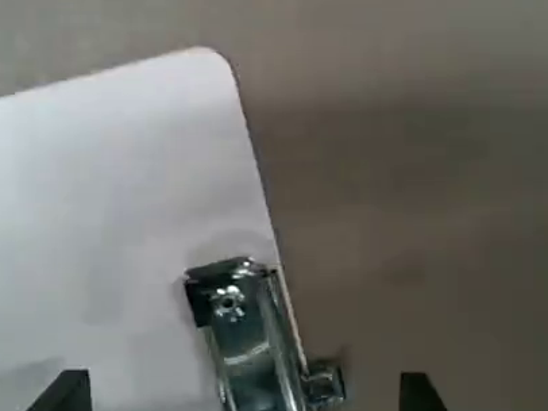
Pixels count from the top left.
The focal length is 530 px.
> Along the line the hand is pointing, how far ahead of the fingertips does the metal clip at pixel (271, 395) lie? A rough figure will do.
1 centimetre.
